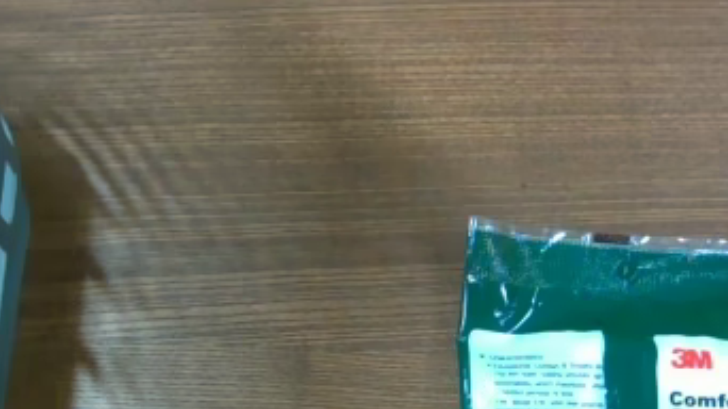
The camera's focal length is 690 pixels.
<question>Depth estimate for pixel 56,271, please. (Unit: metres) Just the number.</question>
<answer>0.28</answer>
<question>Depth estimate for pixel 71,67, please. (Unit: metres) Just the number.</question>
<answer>0.32</answer>
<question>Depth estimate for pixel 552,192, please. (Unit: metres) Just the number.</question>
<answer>0.31</answer>
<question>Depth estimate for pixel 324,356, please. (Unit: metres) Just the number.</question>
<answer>0.28</answer>
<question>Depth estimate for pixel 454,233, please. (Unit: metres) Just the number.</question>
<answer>0.30</answer>
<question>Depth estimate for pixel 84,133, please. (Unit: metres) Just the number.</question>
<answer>0.31</answer>
